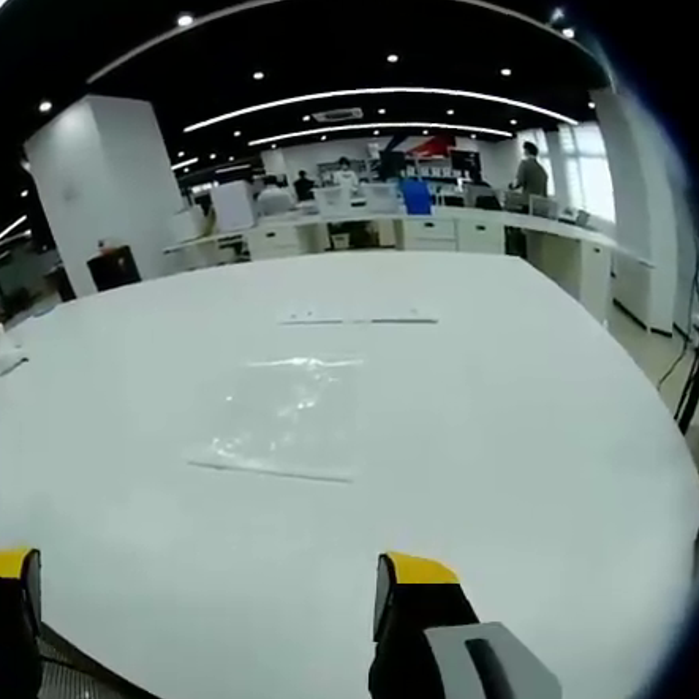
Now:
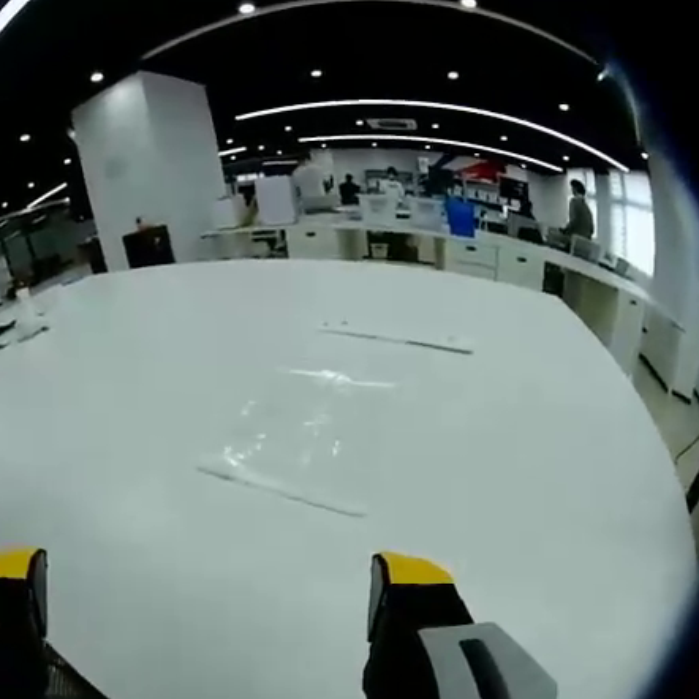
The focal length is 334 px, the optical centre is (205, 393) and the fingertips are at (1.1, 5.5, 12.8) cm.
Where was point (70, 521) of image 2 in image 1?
[71, 527]
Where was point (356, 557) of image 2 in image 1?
[349, 520]
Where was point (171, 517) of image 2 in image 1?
[168, 510]
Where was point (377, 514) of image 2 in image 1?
[363, 478]
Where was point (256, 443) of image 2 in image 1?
[241, 432]
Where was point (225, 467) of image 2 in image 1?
[213, 458]
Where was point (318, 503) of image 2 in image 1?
[306, 476]
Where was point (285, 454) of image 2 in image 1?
[268, 438]
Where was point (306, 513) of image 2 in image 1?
[295, 487]
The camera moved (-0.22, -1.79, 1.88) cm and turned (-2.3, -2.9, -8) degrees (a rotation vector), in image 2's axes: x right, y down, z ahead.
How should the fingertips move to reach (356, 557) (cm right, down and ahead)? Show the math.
Same point in image 1: (349, 520)
Lens distortion: too large to triangulate
Depth by eye ~ 21.3 cm
Right of the camera ~ 11.5 cm
Down from the camera ~ 12.5 cm
Offset = (right, down, depth) - fingertips = (11.5, 12.5, 21.3) - (1.1, 5.5, 12.8) = (10.4, 7.0, 8.5) cm
Between the fingers? no
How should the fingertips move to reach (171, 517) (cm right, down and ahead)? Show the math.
Same point in image 1: (168, 510)
Lens distortion: small
Without the rotation = (168, 510) rotated by (2.3, 2.9, 8) degrees = (171, 490)
Disparity in y = 490 - 517 = -27 px
Pixels from centre = 490 - 393 = 97 px
Depth = (focal length * move down - pixels from centre * move ahead) / disparity = (334 * (-1.79) - 97 * 1.88) / (-27) = (-597.86 - 182.36) / (-27) = -780.22 / (-27) = 28.9 cm
Right of the camera ~ -3.1 cm
Down from the camera ~ 11.4 cm
Offset = (right, down, depth) - fingertips = (-3.1, 11.4, 28.9) - (1.1, 5.5, 12.8) = (-4.2, 5.9, 16.1) cm
Between the fingers? no
